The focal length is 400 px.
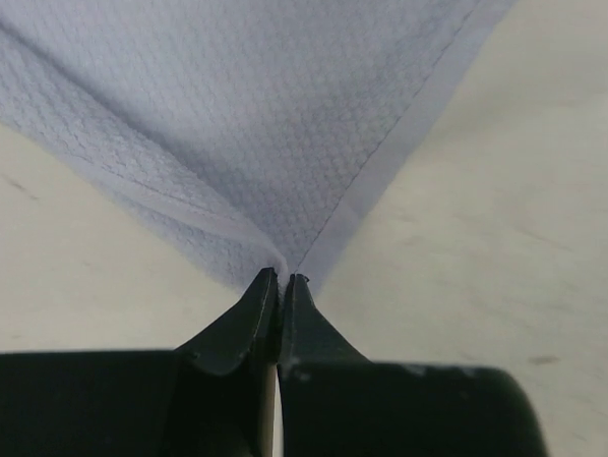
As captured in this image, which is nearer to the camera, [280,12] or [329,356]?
[329,356]

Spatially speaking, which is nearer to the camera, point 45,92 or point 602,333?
point 45,92

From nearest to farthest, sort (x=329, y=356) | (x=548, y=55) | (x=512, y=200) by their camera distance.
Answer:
(x=329, y=356)
(x=548, y=55)
(x=512, y=200)

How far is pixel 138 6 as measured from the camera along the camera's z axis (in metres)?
0.139

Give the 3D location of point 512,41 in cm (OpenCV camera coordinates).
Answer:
(7.0, -6.3, 13.5)

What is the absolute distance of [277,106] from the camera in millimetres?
152

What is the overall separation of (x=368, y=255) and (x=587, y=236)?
8.9cm

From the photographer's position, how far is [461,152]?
152 millimetres

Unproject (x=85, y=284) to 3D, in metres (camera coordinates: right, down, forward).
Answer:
(-0.104, 0.027, 0.187)

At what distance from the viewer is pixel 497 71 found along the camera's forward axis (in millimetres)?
140

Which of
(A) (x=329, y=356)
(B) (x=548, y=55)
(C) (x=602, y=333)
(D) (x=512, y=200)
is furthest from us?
(C) (x=602, y=333)

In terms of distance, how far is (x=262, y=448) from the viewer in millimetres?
80

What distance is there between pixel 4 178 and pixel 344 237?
0.484ft

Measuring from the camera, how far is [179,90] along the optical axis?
15.1cm

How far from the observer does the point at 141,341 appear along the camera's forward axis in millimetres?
200

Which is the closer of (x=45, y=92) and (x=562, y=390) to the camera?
(x=45, y=92)

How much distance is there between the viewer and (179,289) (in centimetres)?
18.6

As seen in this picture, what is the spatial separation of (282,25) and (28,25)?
0.093 metres

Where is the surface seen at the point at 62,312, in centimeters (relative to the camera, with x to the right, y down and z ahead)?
(-12.1, 4.2, 19.5)

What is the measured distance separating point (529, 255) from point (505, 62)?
7.9cm

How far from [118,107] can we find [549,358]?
8.77 inches

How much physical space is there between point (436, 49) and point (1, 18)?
15.7cm

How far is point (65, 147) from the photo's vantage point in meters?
0.157
